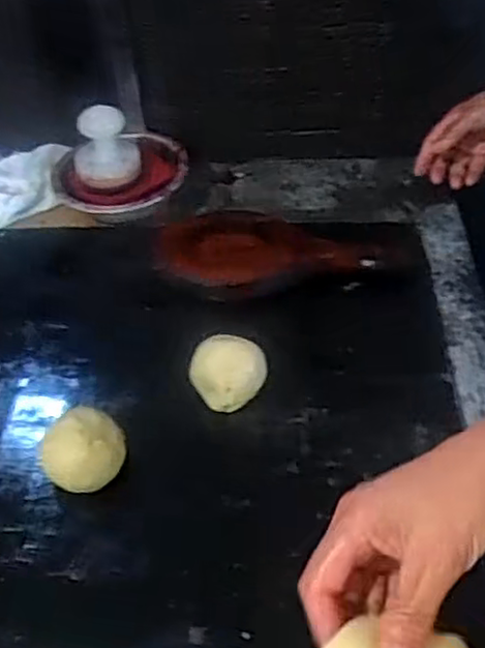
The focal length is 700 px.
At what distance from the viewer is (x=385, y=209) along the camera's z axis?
3.066 ft

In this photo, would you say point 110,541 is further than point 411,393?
No

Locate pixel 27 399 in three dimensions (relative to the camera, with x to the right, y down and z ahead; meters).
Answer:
(-0.221, 0.077, 0.714)

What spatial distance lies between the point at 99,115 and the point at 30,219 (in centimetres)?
19.0

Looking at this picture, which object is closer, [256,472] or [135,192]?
[256,472]

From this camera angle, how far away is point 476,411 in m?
0.718

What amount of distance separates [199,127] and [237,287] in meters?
0.370

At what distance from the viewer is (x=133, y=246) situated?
0.843 meters

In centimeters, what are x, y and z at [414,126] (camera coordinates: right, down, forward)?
(25.7, -29.7, 106.2)

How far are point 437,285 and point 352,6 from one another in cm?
35.4

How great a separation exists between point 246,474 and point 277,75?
0.580 metres

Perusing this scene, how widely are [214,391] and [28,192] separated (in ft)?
1.496

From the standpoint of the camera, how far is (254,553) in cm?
60.7

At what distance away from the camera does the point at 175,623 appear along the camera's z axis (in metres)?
0.566

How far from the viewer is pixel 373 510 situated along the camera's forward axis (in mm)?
349

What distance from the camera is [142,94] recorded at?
1.009 meters

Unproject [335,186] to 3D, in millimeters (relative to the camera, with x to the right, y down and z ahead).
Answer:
(129, -191, 982)

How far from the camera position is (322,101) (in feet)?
3.340

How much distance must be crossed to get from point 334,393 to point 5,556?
1.127ft

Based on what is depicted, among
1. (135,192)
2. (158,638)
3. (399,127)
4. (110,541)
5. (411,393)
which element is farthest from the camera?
(399,127)

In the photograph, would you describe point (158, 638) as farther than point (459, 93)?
No

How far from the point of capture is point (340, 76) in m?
0.970

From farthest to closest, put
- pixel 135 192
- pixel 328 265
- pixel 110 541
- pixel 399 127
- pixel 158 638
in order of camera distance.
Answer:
pixel 399 127 → pixel 135 192 → pixel 328 265 → pixel 110 541 → pixel 158 638
